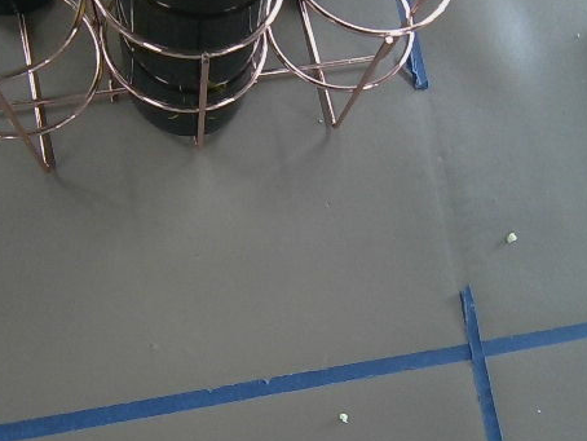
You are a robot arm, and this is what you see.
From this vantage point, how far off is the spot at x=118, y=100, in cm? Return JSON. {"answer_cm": 36.9}
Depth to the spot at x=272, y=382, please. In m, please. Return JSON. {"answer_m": 0.347}
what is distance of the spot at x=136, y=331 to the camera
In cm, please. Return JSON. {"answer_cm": 33.9}
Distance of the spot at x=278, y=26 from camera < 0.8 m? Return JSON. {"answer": true}
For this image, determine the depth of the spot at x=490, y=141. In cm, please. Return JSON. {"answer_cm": 41.4}
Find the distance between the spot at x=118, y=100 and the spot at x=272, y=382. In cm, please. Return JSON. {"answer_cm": 19.3}
